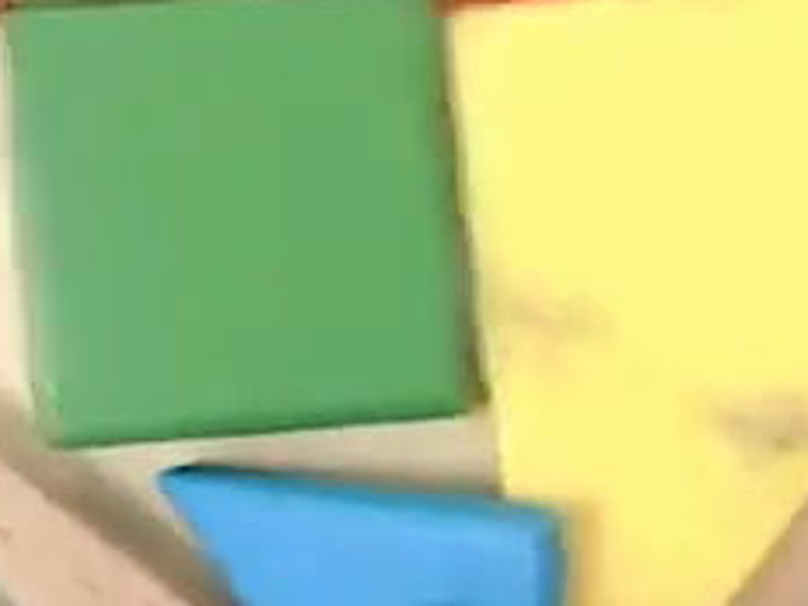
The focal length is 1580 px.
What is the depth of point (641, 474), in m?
0.136
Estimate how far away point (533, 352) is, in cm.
13.4
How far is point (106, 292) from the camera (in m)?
0.128
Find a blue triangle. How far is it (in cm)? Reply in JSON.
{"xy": [337, 569], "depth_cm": 13.1}
